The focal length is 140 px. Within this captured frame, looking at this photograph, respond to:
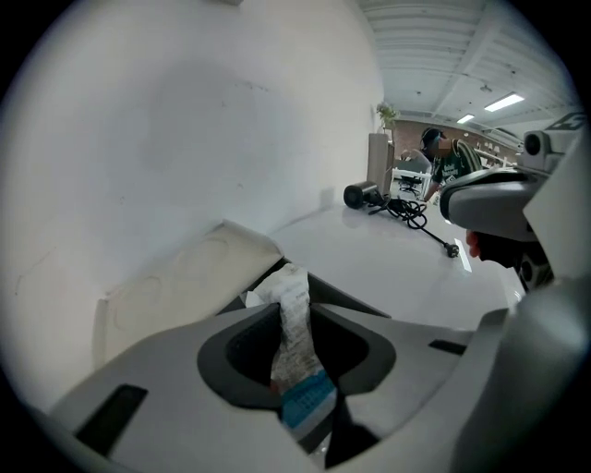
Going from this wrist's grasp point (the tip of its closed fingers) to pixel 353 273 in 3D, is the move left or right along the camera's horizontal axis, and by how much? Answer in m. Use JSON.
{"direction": "right", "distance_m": 0.080}

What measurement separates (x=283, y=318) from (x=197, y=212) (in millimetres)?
204

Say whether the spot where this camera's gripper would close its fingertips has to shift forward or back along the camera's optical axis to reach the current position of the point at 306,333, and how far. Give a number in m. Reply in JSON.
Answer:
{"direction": "back", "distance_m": 0.020}

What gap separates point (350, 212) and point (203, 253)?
1.221ft

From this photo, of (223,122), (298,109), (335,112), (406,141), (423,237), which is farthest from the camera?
(406,141)

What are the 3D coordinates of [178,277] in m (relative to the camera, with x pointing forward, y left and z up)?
(0.141, 0.144, -0.050)

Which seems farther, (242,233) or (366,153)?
(366,153)

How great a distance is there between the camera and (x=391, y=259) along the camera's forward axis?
21.2 centimetres

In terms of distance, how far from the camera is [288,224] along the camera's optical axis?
15.14 inches

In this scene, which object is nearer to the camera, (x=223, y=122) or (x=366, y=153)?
(x=223, y=122)

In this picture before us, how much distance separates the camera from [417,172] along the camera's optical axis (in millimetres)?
2564

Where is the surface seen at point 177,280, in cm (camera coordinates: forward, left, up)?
(13.7, 14.2, -5.3)

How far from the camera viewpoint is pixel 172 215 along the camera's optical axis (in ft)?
0.546

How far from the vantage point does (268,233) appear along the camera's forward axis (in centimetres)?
33.5

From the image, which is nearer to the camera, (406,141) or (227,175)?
(227,175)

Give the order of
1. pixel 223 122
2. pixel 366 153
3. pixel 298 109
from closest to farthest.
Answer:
1. pixel 223 122
2. pixel 298 109
3. pixel 366 153

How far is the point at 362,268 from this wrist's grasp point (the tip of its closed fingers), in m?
0.136

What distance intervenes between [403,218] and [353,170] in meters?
0.474

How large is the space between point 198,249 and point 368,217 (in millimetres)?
387

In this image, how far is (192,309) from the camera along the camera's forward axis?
4.23 inches

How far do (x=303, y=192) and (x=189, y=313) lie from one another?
37.8 centimetres

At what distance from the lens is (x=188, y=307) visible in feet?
0.360

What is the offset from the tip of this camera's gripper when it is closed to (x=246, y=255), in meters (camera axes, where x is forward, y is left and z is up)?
(0.049, 0.065, 0.032)

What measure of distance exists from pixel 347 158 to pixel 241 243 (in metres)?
0.643

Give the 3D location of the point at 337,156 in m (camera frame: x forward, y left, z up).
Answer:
(0.502, -0.172, 0.324)

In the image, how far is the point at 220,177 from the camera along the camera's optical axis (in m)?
0.208

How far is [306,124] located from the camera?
31.9cm
